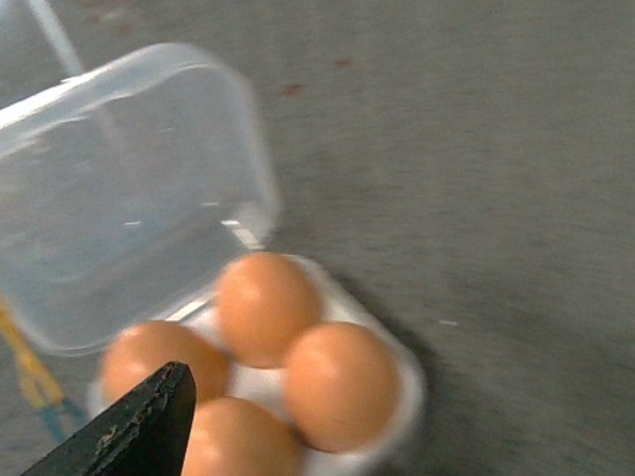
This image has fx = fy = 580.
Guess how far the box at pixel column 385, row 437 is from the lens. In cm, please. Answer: 19.2
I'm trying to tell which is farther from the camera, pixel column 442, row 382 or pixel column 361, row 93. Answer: pixel column 361, row 93
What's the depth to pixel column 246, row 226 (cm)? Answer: 25.9
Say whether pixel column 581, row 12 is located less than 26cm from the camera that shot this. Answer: no
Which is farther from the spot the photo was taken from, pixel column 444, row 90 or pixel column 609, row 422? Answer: pixel column 444, row 90
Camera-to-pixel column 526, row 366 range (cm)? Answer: 23.5
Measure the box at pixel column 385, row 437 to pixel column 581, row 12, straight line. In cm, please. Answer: 37.0
